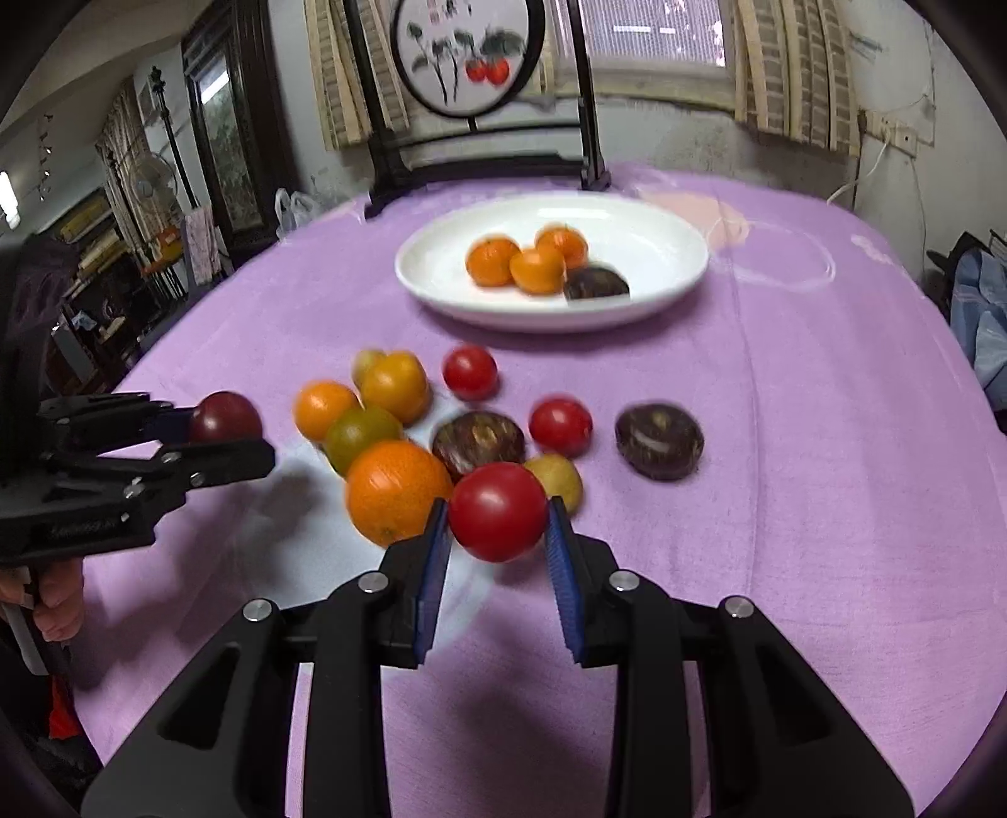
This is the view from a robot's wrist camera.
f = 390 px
The z-distance from the camera to the red fruit near (498, 509) is 10.5 centimeters.
For the red fruit near (498, 509), the width is 2.9 centimeters.
The distance of the white oval plate near (652, 245) from the red fruit near (498, 509) is about 30.5 centimeters.
The distance between the lens and the white oval plate near (652, 245) is 31.0 centimeters.
From the lens, the dark purple fruit near (659, 438) is about 15.8 centimeters away.
